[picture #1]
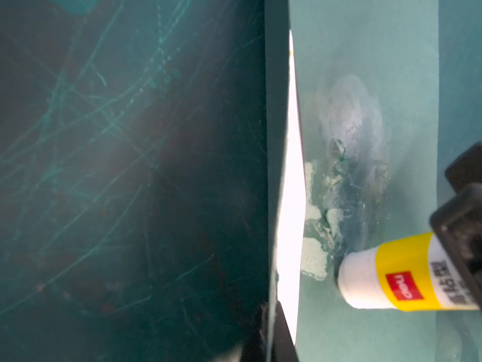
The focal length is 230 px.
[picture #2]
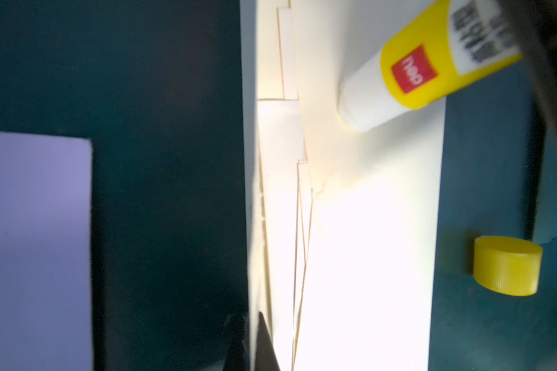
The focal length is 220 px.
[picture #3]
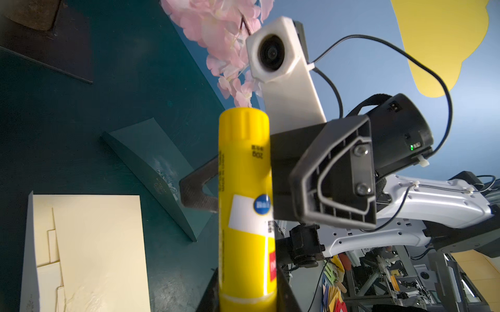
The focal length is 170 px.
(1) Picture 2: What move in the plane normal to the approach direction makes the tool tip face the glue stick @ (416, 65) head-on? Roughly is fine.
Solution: Move 5 cm to the right and 9 cm up to align with the glue stick @ (416, 65).
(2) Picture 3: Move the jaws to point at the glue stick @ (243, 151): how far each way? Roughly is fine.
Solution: The offset is 0 cm to the left and 6 cm up.
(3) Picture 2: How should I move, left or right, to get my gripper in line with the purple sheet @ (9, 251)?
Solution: Going by the photo, left.
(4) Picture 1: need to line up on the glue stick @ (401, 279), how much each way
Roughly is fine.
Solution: 5 cm to the right and 2 cm up, roughly.
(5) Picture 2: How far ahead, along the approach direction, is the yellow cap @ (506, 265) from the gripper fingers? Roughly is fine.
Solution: It's 3 cm.
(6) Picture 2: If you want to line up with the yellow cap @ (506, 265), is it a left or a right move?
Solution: Right, judging by the image.
